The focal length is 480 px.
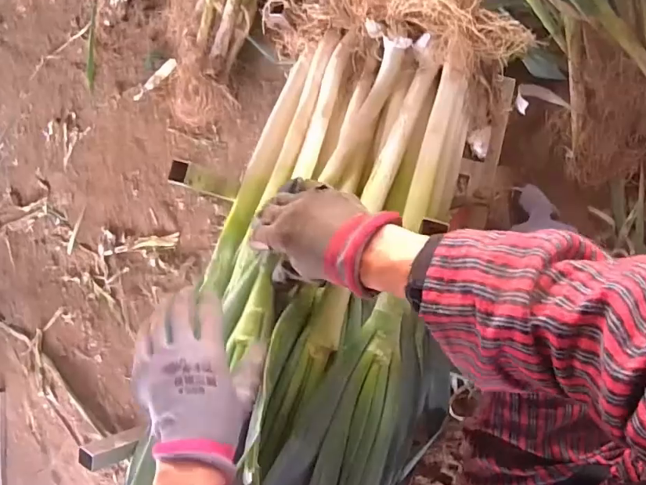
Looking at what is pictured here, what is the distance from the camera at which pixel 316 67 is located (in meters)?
0.592

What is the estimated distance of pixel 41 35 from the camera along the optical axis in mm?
1369

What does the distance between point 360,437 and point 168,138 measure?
2.812 feet

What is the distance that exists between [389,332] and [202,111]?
0.766 m

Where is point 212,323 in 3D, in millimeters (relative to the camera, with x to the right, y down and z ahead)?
(-96, 68, 403)

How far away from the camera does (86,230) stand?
1154 millimetres

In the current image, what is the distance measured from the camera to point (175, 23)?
3.549 feet

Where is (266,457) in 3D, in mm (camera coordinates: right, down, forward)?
(-59, 205, 432)

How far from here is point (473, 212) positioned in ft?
2.063

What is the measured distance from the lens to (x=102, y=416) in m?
1.040

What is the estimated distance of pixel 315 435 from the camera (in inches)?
17.36

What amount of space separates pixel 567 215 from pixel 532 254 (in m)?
0.568

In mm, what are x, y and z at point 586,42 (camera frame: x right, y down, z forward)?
(438, -345, 681)

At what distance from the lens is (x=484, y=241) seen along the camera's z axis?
31.5cm

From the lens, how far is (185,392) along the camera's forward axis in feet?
1.170

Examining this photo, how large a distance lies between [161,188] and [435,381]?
0.758 metres

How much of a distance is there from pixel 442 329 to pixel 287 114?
380 millimetres
